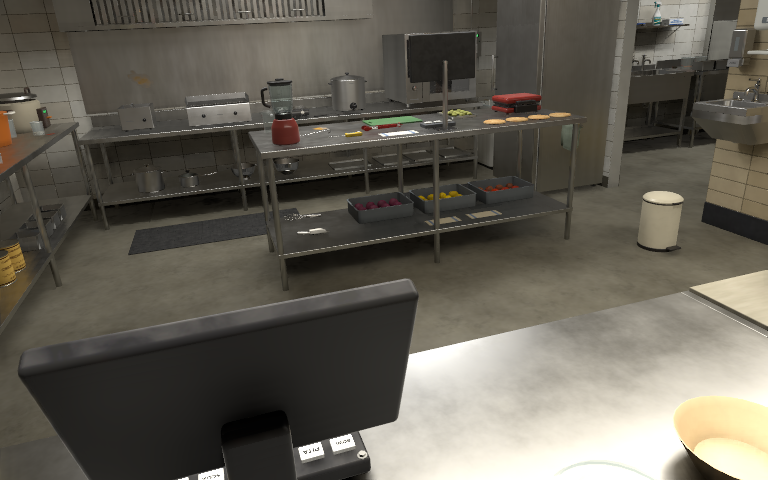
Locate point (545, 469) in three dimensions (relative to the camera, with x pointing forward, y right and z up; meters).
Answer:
(0.821, 0.248, -0.352)

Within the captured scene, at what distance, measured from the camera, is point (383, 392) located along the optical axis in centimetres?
63.8

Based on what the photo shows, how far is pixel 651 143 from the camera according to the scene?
22.666 ft

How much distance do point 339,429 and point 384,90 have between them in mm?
5496

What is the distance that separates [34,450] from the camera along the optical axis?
3.001ft

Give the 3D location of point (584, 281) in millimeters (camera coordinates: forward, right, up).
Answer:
(3325, 1246, -258)

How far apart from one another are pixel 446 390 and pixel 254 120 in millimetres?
4391

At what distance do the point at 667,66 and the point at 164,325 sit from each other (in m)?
7.788

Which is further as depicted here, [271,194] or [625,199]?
[625,199]

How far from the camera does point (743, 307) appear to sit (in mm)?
1222

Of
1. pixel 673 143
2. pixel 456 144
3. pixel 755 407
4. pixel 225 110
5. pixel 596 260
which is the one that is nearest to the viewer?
pixel 755 407

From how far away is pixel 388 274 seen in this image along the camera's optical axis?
3.560m

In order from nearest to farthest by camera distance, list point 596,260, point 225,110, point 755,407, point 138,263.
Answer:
point 755,407
point 596,260
point 138,263
point 225,110

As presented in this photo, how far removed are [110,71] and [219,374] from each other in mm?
5308

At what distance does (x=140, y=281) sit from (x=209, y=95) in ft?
7.214

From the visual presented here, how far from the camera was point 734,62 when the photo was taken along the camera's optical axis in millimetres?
3626

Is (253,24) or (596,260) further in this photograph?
(253,24)

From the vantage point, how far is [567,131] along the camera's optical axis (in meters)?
3.986

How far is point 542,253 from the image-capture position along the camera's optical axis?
376.3 centimetres

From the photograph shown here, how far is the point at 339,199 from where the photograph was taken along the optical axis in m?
5.237

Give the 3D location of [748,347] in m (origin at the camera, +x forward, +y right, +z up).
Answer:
(1.095, 0.747, -0.220)

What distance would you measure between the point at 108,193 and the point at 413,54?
324.1 centimetres
